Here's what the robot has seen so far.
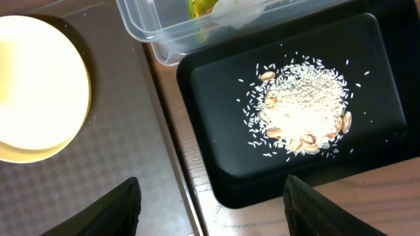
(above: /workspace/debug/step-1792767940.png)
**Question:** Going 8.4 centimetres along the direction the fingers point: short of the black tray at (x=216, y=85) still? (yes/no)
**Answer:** Yes.

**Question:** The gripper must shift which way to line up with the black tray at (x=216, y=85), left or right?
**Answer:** right

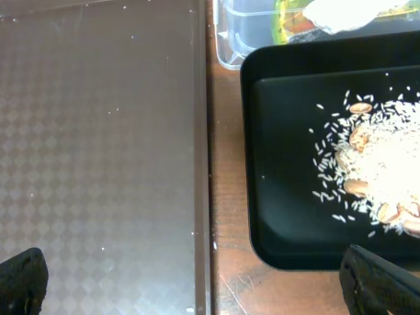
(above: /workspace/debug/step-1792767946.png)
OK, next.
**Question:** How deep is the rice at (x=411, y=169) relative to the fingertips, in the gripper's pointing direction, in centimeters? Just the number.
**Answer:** 15.6

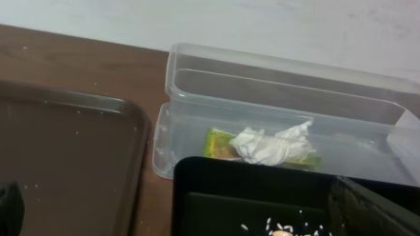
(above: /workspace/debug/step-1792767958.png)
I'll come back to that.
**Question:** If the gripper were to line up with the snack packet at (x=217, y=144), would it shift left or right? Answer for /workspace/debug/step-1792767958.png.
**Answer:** right

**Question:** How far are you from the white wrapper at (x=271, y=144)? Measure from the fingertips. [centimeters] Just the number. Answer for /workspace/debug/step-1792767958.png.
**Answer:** 23.9

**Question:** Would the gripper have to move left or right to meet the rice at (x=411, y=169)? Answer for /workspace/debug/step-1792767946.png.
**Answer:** right

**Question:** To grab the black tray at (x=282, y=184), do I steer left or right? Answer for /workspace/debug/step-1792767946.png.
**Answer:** right

